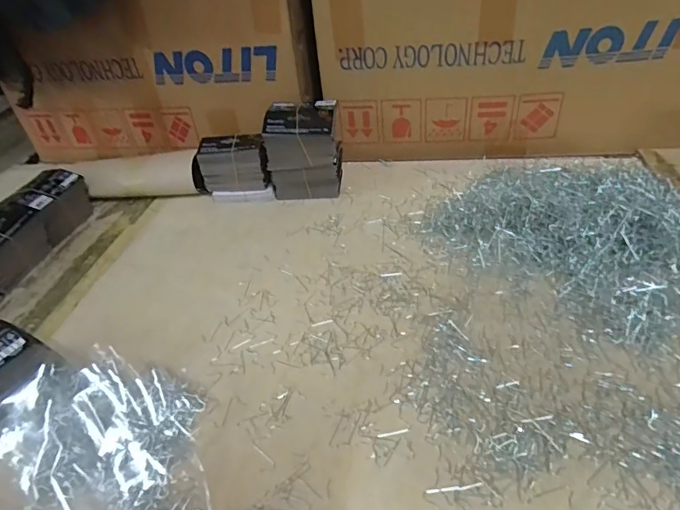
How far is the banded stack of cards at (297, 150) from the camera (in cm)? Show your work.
Endpoints: (302, 103), (302, 199)
Actual size ≈ 14.5 cm
Apparent size = 199 - 103 = 96 px
Focal length ≈ 470 px
Depth = focal length · actual size / apparent size = 470 · 14.5 / 96 = 71.0 cm
